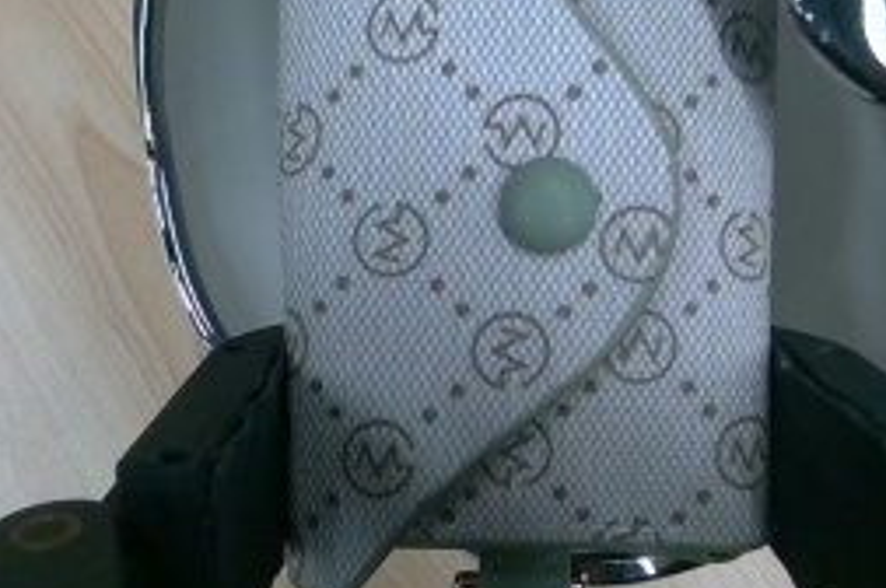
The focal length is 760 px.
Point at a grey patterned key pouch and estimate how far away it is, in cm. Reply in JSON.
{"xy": [523, 239], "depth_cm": 8.2}
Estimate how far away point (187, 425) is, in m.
0.073
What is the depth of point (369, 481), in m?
0.086
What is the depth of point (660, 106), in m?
0.082
